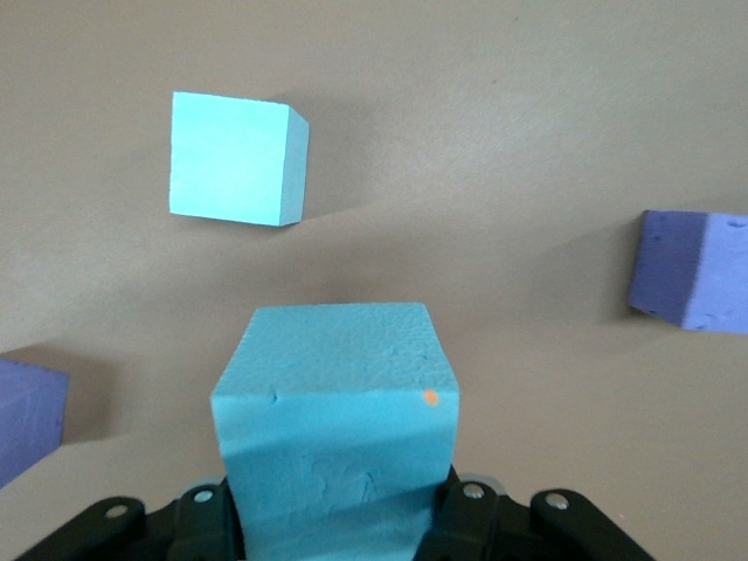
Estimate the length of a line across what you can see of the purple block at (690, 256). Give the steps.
Physical size ~ 6.1 cm
Endpoints: (687, 328), (693, 212)
Size in pixels = sqrt((693 - 687)**2 + (328 - 212)**2) = 116 px
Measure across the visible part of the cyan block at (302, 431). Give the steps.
Physical size ~ 5.7 cm
Endpoints: (216, 431), (455, 431)
Size in pixels = 455 - 216 = 239 px
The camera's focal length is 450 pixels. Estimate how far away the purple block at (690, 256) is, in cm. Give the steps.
Distance from the camera = focal length * physical size / size in pixels = 450 * 6.1 / 116 = 23.7 cm
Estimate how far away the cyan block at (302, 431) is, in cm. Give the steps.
Distance from the camera = focal length * physical size / size in pixels = 450 * 5.7 / 239 = 10.7 cm
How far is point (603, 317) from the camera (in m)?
0.291
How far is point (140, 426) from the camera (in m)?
0.324
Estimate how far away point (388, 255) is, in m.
0.293
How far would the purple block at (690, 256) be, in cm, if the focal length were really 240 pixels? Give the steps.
Distance from the camera = focal length * physical size / size in pixels = 240 * 6.1 / 116 = 12.6 cm
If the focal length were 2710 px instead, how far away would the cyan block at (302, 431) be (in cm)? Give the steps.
Distance from the camera = focal length * physical size / size in pixels = 2710 * 5.7 / 239 = 64.6 cm
